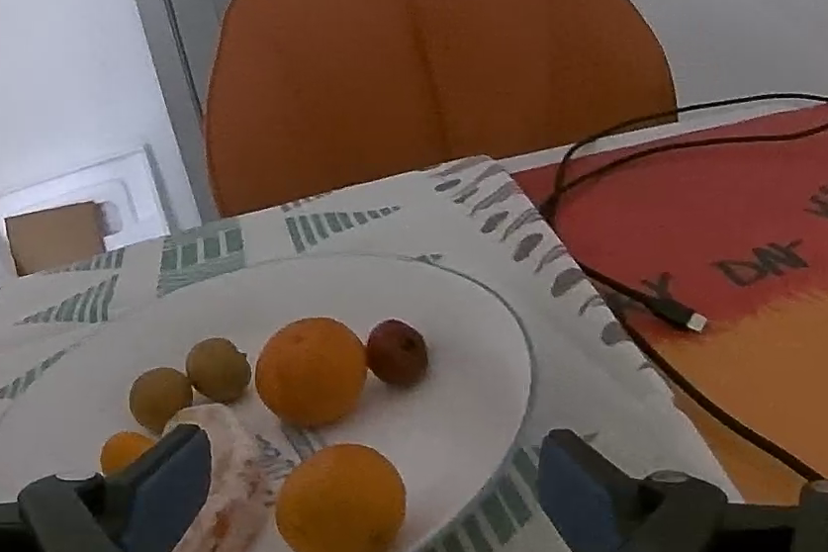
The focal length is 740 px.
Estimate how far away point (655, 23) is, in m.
1.167
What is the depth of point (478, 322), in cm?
28.0
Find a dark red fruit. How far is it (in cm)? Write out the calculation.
Pixel: (397, 349)
Edges: (372, 329), (422, 379)
Size in the image = √((422 − 372)² + (379 − 329)²) = 71 px
True size ≈ 2.8 cm
Distance = focal length × true size / size in the image = 740 × 2.8 / 71 = 29.2 cm
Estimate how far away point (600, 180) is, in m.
0.467
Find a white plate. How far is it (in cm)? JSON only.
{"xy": [479, 322], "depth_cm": 27.8}
